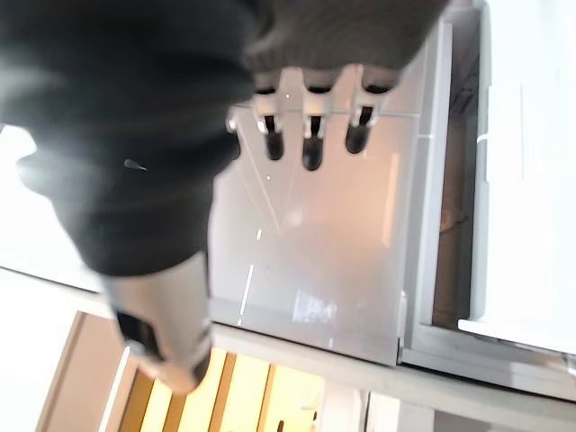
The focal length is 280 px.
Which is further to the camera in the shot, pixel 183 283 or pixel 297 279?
pixel 297 279

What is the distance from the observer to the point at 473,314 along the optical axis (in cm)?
45.5

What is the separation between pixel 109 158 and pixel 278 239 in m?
0.475

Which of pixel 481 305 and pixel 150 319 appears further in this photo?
pixel 481 305

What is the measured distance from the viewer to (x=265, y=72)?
0.279 ft

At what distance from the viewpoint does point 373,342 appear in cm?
43.6

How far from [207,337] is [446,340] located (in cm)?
48.8

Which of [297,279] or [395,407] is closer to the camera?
[395,407]

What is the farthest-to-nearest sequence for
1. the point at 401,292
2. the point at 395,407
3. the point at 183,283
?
the point at 401,292 > the point at 395,407 > the point at 183,283

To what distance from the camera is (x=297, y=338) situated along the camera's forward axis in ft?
1.489

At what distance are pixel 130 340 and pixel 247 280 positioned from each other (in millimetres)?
432

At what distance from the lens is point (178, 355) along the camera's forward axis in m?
0.086

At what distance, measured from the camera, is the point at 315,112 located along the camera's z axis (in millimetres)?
165

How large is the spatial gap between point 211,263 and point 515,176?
21.46 inches

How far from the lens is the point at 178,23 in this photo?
1.73 inches

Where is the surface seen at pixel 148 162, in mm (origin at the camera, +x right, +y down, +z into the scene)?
(-25, -13, 56)

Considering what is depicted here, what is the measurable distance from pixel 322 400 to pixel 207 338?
593mm

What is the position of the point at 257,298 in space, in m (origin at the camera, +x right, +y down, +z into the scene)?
(-0.029, 0.120, 0.493)

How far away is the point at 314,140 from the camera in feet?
0.604

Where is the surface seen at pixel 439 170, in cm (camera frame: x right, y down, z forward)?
(32.7, -11.7, 56.4)

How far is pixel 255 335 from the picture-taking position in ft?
1.472

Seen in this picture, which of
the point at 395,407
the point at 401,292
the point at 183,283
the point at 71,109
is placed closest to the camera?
the point at 71,109

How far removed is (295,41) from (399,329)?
46.1 centimetres
